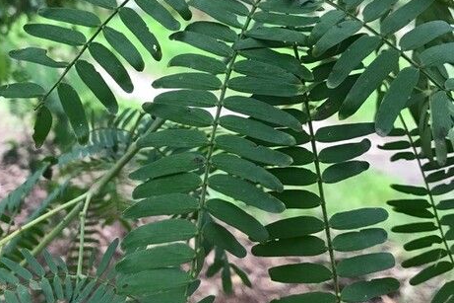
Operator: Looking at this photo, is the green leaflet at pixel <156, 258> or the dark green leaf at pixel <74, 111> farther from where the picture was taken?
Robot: The dark green leaf.
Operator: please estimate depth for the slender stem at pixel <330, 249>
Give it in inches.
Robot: Around 8.2in.
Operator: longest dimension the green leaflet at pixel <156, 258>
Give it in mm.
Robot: Around 17mm.
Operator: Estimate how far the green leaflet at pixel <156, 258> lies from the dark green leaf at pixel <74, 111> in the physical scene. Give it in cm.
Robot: Around 5.7cm.
